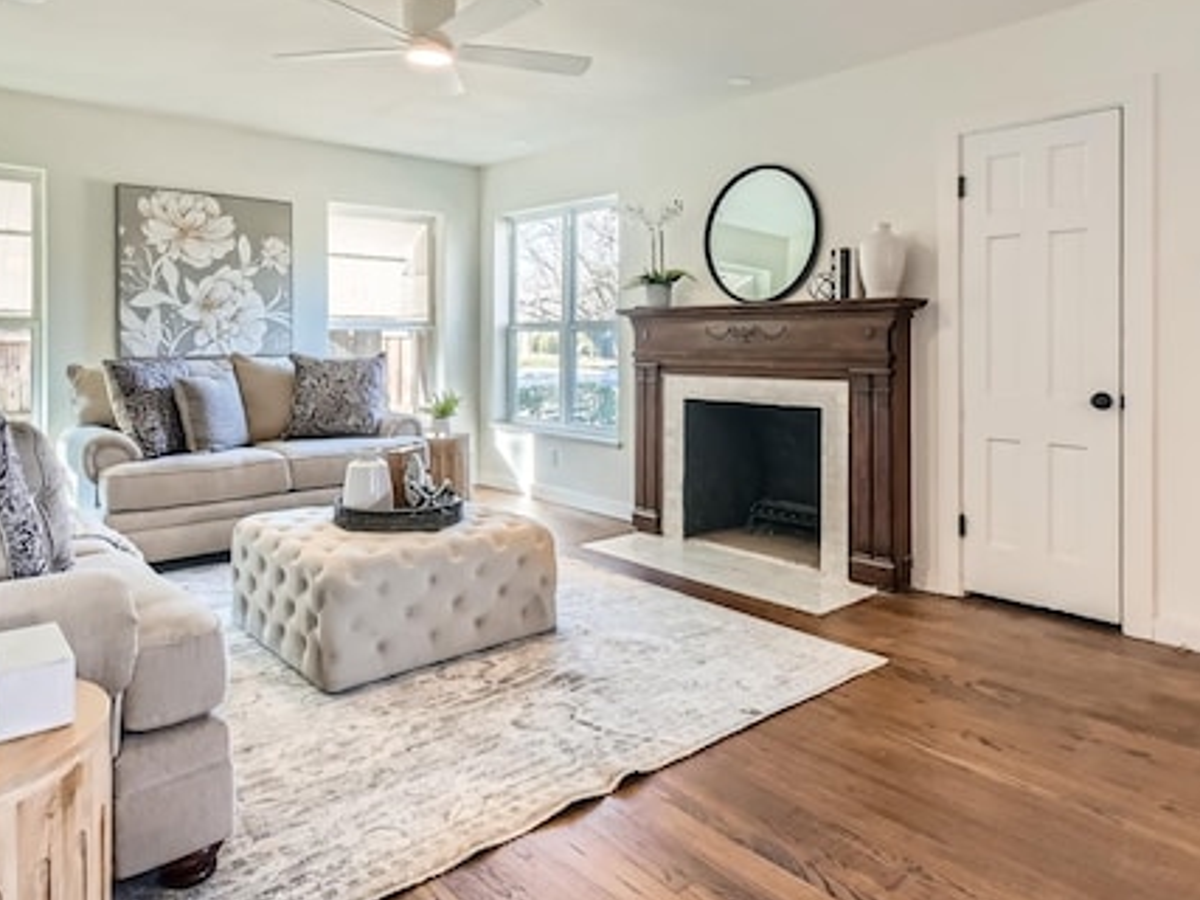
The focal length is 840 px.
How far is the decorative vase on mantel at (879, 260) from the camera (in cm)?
392.0
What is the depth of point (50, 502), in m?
1.908
